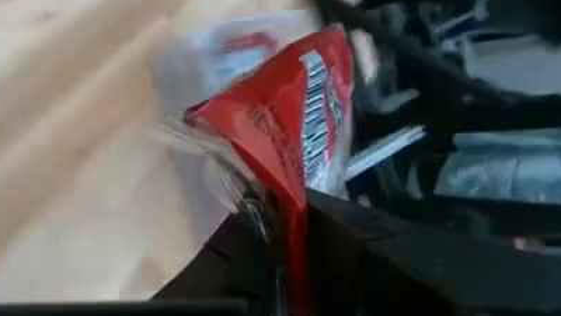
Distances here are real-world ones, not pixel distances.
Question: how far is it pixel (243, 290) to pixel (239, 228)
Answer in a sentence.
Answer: The distance is about 0.022 meters.

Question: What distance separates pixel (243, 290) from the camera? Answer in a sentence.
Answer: It's 0.063 meters away.

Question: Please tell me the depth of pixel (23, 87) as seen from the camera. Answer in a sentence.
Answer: The depth is 0.260 meters.

